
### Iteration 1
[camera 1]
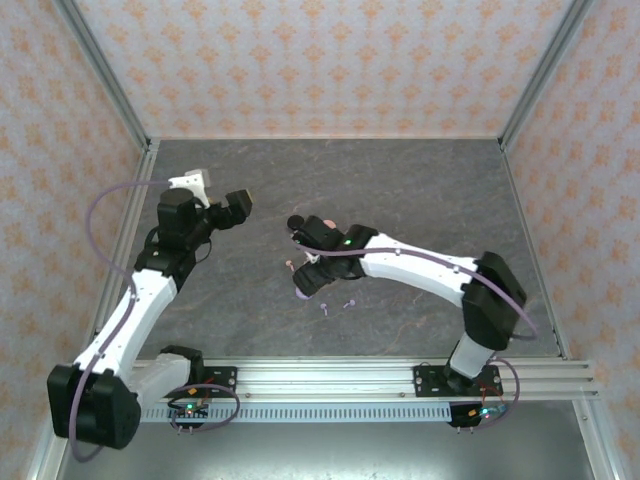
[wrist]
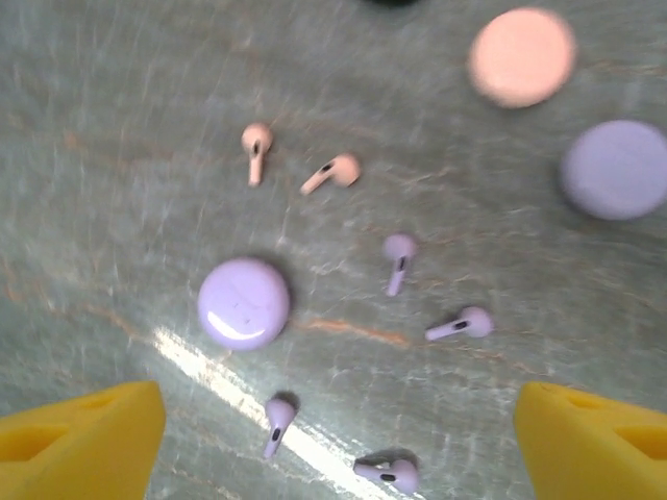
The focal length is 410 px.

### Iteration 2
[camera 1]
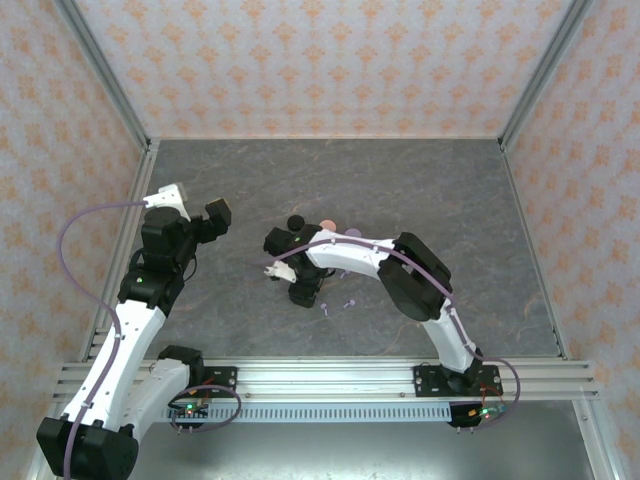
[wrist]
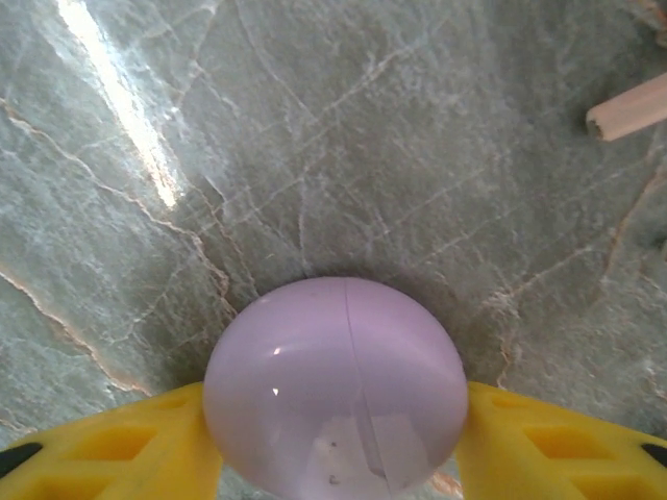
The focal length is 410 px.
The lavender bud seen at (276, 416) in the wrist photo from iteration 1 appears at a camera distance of 21.4 centimeters.
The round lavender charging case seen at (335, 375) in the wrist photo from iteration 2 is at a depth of 6.8 centimeters.
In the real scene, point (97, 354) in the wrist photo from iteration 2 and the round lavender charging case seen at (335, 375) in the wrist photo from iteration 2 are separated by 5.6 centimeters, point to point.
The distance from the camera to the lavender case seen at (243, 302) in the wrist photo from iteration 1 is 21.0 centimeters.
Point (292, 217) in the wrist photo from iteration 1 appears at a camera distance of 23.1 centimeters.
